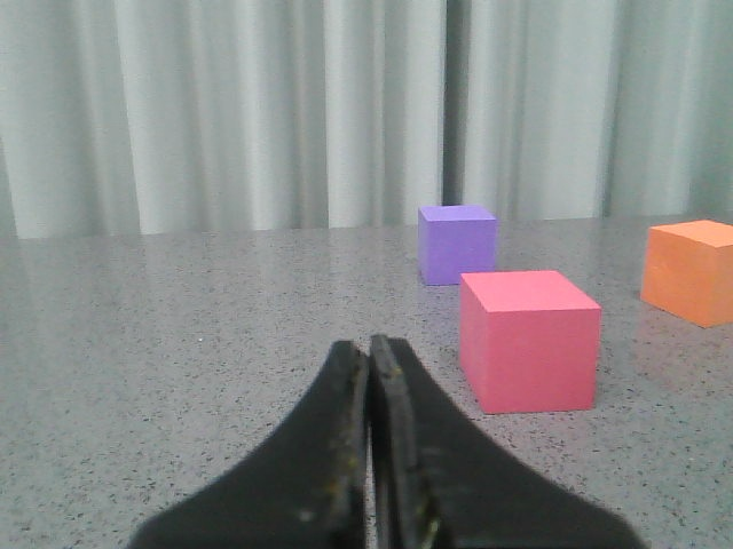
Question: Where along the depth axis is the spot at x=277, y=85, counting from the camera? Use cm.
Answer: 68.5 centimetres

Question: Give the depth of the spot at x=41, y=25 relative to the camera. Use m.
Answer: 0.648 metres

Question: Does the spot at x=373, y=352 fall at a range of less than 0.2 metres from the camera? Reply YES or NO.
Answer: YES

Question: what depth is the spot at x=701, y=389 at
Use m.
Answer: 0.329 metres

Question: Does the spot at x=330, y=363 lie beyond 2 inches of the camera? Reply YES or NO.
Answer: YES

